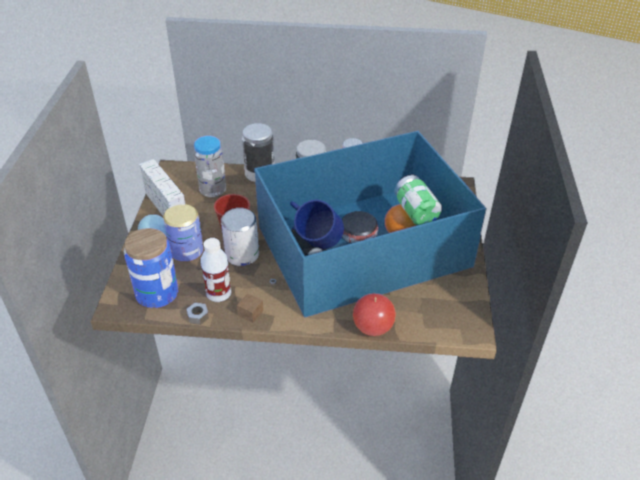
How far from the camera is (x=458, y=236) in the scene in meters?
1.43

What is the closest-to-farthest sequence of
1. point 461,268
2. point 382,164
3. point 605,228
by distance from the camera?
point 461,268 → point 382,164 → point 605,228

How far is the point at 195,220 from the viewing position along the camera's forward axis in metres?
1.47

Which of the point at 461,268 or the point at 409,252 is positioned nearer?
the point at 409,252

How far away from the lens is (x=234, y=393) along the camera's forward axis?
2.38 metres

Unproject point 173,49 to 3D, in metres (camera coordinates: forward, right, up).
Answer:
(1.860, -0.397, 0.516)

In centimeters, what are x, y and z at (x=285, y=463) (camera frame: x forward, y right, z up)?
(219.2, -11.0, -71.3)

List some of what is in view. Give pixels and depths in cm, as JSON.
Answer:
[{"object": "can", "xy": [183, 232], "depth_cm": 146.1}]

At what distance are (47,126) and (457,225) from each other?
888mm

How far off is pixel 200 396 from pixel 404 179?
124.9cm

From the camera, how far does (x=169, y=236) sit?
1480mm

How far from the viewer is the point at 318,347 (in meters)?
2.53

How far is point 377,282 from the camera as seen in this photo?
4.666 feet

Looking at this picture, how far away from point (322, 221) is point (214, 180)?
12.73 inches

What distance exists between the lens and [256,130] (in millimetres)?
1666

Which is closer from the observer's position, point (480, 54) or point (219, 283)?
point (219, 283)

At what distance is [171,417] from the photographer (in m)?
2.31

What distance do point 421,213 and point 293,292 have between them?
0.32m
